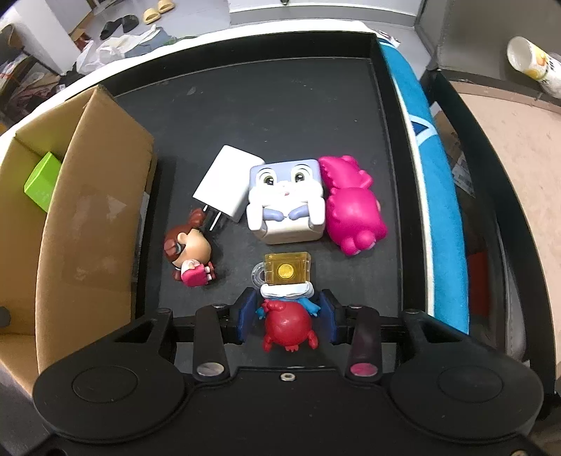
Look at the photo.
Q1. Let me check the distance from the surface at (236, 315) to the surface at (325, 108). Use cm. No need to be exact. Answer in a sentence.
A1. In the real scene, the surface at (236, 315) and the surface at (325, 108) are separated by 19 centimeters, point to point.

Q2. Find the real distance, not the image one, between the surface at (154, 249) and the surface at (220, 189). Use cm. No need to be exact. Answer in a sentence.
A2. The surface at (154, 249) and the surface at (220, 189) are 8 centimeters apart.

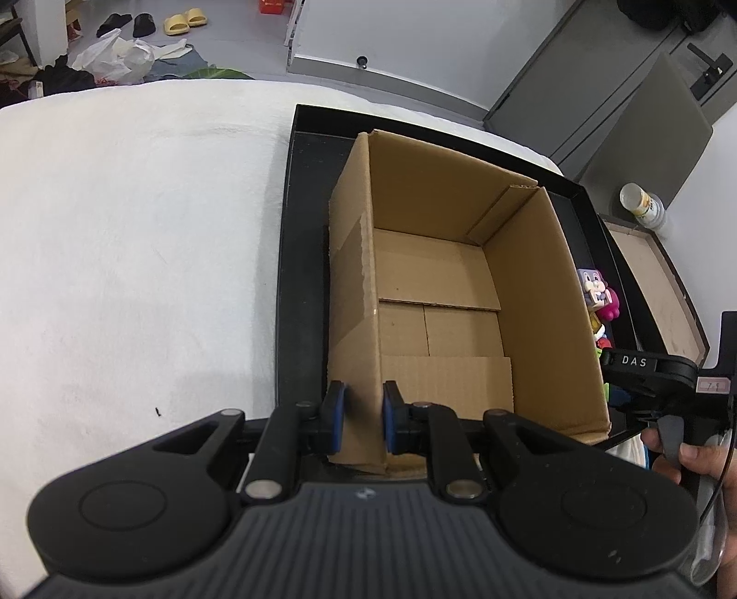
Q3. Let me check the distance from the surface at (318, 325) to the surface at (249, 52). Use cm. No need to be exact. Answer in a sentence.
A3. In the real scene, the surface at (318, 325) and the surface at (249, 52) are separated by 145 centimeters, point to point.

Q4. Find the real distance, not the image one, between the surface at (638, 174) and the surface at (525, 96). Use cm. No need to be exact. Answer in a sentence.
A4. The surface at (638, 174) and the surface at (525, 96) are 86 centimeters apart.

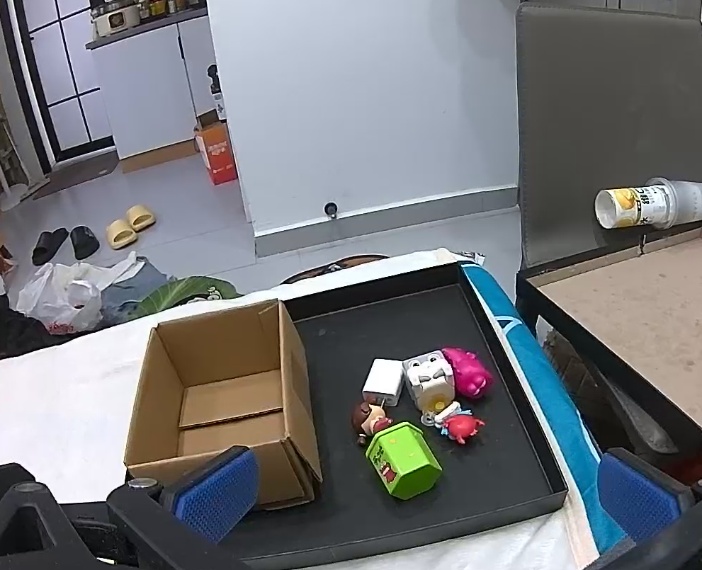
Q5. Let me check the distance from the surface at (83, 38) to the surface at (32, 231). Use cm. No need to be exact. Answer in a sentence.
A5. In the real scene, the surface at (83, 38) and the surface at (32, 231) are separated by 132 centimeters, point to point.

Q6. Find the real distance, not the image one, between the surface at (8, 227) and the surface at (495, 537). Use cm. No need to be exact. Answer in a sentence.
A6. The surface at (8, 227) and the surface at (495, 537) are 301 centimeters apart.

